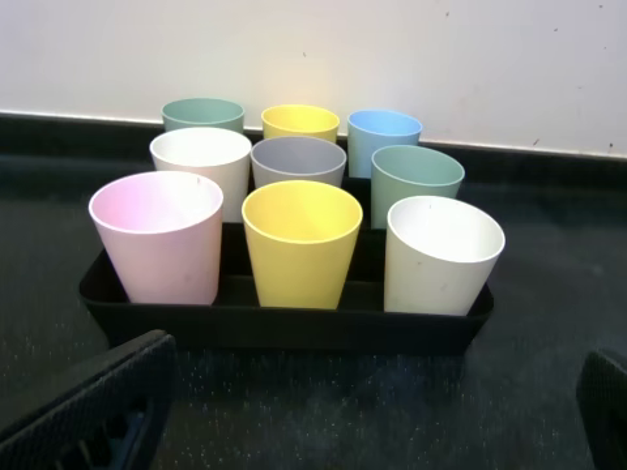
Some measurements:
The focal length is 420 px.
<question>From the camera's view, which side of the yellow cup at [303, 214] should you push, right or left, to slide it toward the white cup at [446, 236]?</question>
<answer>Left.</answer>
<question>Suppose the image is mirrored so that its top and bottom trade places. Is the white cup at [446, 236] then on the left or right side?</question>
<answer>Right.</answer>
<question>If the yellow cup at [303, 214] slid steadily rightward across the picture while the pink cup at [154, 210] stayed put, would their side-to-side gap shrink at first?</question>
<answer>No.</answer>
